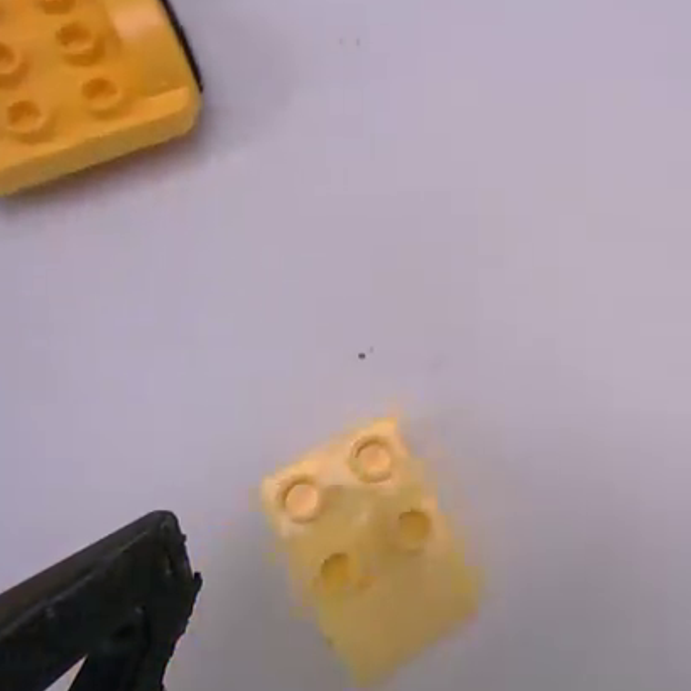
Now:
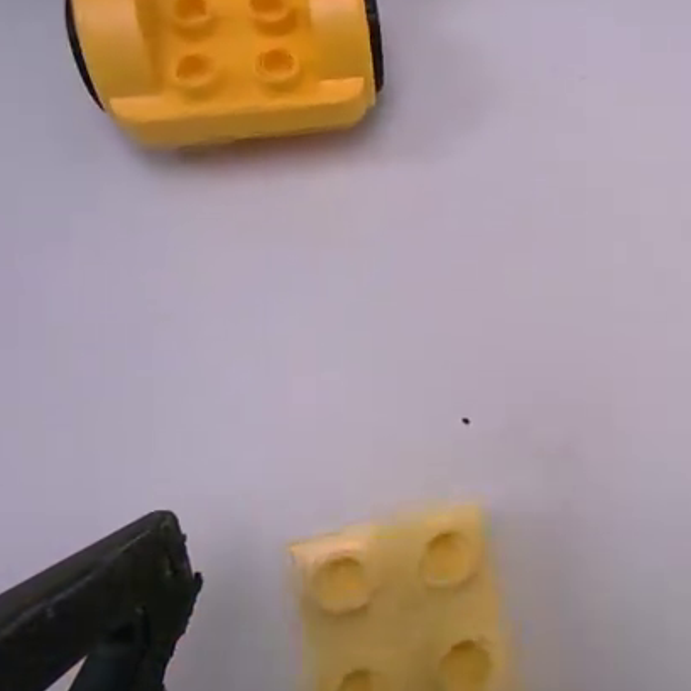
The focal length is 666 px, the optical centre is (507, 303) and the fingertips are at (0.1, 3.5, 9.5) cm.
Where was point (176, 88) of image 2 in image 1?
[11, 137]
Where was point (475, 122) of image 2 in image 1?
[294, 99]
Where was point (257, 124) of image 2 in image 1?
[99, 151]
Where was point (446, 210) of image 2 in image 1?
[292, 183]
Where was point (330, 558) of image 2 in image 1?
[285, 483]
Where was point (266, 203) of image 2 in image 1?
[127, 218]
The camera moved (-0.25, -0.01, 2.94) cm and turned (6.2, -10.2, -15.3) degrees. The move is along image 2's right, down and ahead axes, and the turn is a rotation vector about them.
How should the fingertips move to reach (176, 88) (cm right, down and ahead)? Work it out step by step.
In image 1: (11, 137)
Lens distortion: small
With the camera's turn undone = (11, 137) rotated by (-6.2, 10.2, 15.3) degrees = (227, 129)
Disparity in x = 227 - 176 = 51 px
Pixels from centre = 227 - 507 = -280 px
Depth = (focal length * move right - pixels from centre * move ahead) / disparity = (666 * (-0.25) - (-280) * 2.94) / 51 = (-166.5 - (-823.2)) / 51 = 656.7 / 51 = 12.9 cm
Right of the camera = (x - centre x) * depth / focal length = (176 - 507) * 12.9 / 666 = -6.4 cm
Down from the camera = (y - centre y) * depth / focal length = (88 - 303) * 12.9 / 666 = -4.2 cm
From the fingertips = (right, down, depth) - fingertips = (-6.4, -4.2, 12.9) - (0.1, 3.5, 9.5) = (-6.5, -7.7, 3.4) cm
Between the fingers? no
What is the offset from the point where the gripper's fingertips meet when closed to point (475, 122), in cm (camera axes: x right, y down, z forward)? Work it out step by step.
In image 1: (294, 99)
Lens distortion: small, but there's too little parallax to triangulate reliably
Estimated depth: about 16.7 cm
Right of the camera = (x - centre x) * depth / focal length = (475 - 507) * 16.7 / 666 = -0.8 cm
Down from the camera = (y - centre y) * depth / focal length = (122 - 303) * 16.7 / 666 = -4.5 cm
From the fingertips = (right, down, depth) - fingertips = (-0.8, -4.5, 16.7) - (0.1, 3.5, 9.5) = (-0.9, -8.0, 7.2) cm
Between the fingers? no
